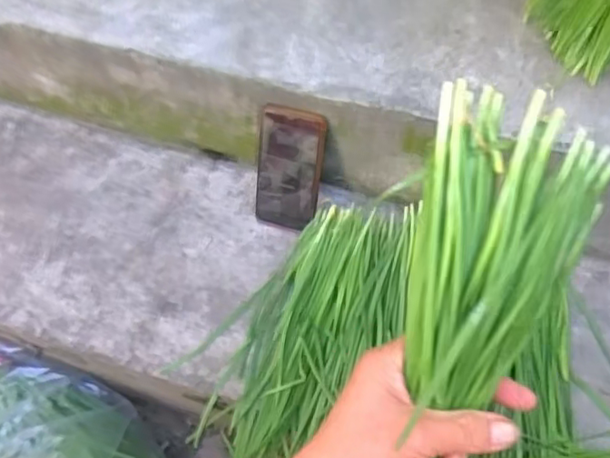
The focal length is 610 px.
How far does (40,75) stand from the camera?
0.80 m

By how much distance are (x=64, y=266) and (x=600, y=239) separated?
63.5 centimetres

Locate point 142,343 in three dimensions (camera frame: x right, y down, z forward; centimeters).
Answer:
(-19.0, 13.4, 70.8)

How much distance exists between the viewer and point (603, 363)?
66.6 cm

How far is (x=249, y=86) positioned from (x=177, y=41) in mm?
105

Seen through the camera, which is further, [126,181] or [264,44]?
[126,181]

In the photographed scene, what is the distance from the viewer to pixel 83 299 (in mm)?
744

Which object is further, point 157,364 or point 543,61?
point 157,364

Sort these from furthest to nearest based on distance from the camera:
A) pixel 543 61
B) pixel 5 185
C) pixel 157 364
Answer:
pixel 5 185 > pixel 157 364 > pixel 543 61

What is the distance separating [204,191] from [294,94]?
0.704 ft

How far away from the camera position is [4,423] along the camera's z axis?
2.410ft

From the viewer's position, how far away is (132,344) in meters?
0.71

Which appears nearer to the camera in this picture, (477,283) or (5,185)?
(477,283)

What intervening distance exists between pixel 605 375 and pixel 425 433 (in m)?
0.43

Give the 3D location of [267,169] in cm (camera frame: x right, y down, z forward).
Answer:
(-4.5, -7.2, 73.2)

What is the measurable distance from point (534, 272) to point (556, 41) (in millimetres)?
392

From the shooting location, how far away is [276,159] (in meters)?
0.72

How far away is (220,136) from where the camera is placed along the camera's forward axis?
30.88 inches

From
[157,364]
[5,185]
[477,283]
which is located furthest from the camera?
[5,185]

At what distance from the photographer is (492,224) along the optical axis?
33.2cm

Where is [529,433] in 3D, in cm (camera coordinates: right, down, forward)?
(23.1, 21.0, 62.4)

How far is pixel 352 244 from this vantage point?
0.71 m

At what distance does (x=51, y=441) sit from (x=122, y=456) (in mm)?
94
